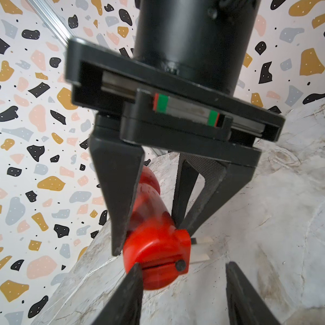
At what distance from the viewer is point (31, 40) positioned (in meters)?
0.595

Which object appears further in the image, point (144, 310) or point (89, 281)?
point (89, 281)

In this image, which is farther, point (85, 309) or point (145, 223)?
point (85, 309)

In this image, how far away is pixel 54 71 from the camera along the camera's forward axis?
0.616 metres

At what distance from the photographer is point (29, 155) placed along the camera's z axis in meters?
0.546

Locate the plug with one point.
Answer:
(199,256)

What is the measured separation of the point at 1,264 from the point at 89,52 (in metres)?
0.607

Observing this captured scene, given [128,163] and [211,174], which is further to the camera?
[211,174]

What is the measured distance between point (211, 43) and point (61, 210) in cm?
60.7

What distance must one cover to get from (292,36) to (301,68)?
6.3 centimetres

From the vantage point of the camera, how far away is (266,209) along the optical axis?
0.756 feet

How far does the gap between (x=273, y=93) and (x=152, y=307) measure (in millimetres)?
472

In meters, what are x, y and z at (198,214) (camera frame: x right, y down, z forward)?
(0.021, 0.029, 0.105)

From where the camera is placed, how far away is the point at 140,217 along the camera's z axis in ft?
0.374

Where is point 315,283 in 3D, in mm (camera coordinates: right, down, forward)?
(138, 102, 145)

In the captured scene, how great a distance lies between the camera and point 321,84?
1.157ft

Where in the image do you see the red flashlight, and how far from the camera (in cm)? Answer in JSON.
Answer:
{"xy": [154, 245], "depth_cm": 9.4}

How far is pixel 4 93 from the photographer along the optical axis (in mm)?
540

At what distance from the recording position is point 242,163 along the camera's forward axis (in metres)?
0.086
